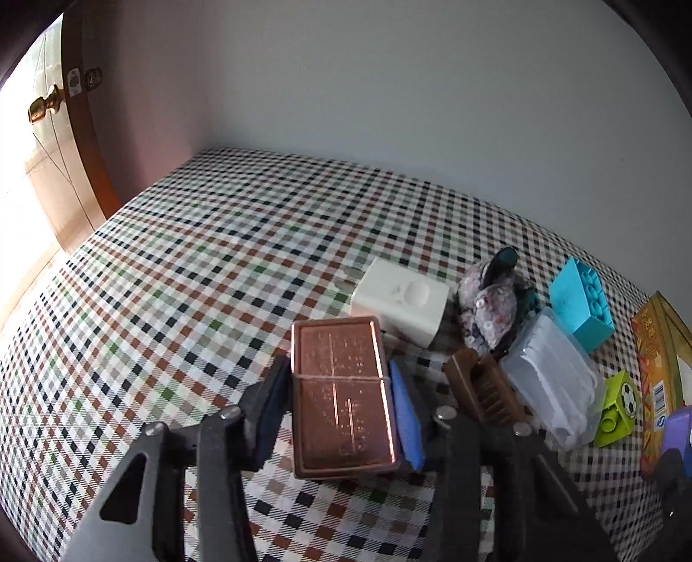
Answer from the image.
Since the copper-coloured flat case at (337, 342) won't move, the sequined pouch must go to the left in the image to meet it.
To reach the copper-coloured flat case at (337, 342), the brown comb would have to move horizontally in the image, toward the left.
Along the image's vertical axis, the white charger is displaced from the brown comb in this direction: up.
